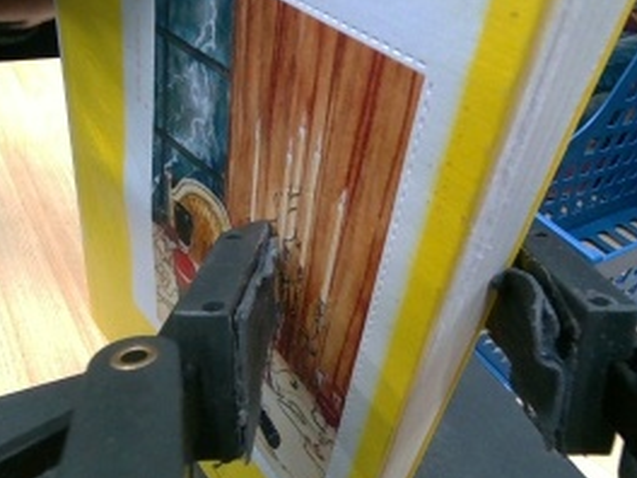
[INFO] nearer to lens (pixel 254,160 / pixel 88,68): Pixel 254,160.
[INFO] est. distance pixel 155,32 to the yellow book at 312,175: 0.06 meters.
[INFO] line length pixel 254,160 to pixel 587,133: 0.28 meters.
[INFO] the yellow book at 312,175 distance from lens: 0.09 meters.
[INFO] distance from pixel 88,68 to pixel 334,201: 0.12 meters.
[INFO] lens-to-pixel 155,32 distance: 0.12 meters.
